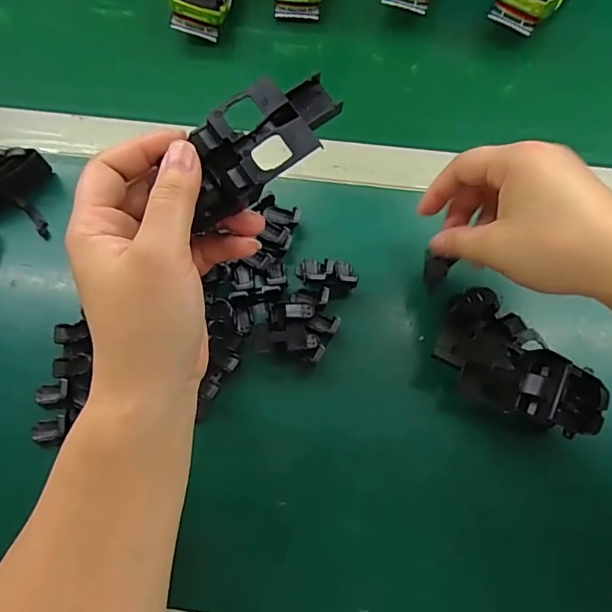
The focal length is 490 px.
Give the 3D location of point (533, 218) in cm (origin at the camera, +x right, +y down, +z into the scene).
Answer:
(11.4, -4.4, 24.4)

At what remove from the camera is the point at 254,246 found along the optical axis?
246mm

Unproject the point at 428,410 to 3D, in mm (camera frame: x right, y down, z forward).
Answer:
(81, 69, 322)

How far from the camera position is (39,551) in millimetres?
218

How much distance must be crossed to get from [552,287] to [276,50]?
359 millimetres

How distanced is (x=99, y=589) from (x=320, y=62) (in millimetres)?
464

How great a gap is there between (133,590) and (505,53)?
538 mm

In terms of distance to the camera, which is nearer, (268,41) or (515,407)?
(515,407)

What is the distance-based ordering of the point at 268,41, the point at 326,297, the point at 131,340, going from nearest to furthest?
the point at 131,340
the point at 326,297
the point at 268,41

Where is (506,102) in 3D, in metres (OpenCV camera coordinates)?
(0.206, -0.209, 0.498)

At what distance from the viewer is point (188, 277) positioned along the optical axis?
20.7 centimetres

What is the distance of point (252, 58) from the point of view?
1.528 feet

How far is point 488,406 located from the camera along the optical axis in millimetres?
301

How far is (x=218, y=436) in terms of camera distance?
308mm

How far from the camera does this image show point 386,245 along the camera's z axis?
372mm

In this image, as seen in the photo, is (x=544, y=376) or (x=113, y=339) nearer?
(x=113, y=339)

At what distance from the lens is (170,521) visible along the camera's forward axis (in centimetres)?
25.0

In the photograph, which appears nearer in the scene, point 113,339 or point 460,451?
point 113,339

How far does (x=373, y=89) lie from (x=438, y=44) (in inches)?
2.95

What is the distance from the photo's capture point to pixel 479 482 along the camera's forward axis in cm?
31.2

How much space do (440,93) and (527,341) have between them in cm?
30.4

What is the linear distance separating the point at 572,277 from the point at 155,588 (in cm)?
26.4

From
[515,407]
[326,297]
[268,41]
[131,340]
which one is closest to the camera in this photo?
[131,340]
